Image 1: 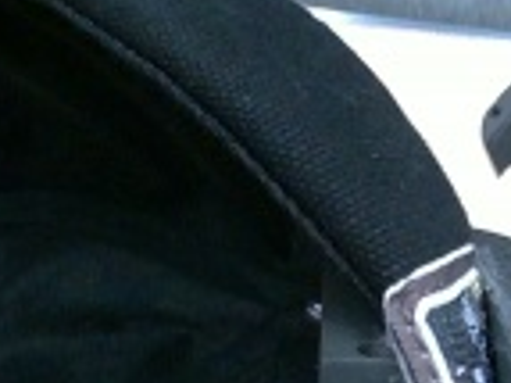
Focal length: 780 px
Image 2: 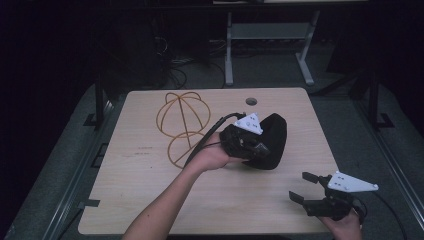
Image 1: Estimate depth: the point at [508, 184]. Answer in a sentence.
The camera is 13.7 inches from the point at [508, 184].
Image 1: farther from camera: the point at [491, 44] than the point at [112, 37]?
yes
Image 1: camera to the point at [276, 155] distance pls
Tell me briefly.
3.2 inches.
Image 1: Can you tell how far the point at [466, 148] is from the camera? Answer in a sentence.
That's 14.4 inches.
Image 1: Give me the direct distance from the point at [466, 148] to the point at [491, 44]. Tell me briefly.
Roughly 2.9 inches in a straight line.
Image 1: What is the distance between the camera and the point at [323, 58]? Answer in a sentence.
That's 3.6 inches.
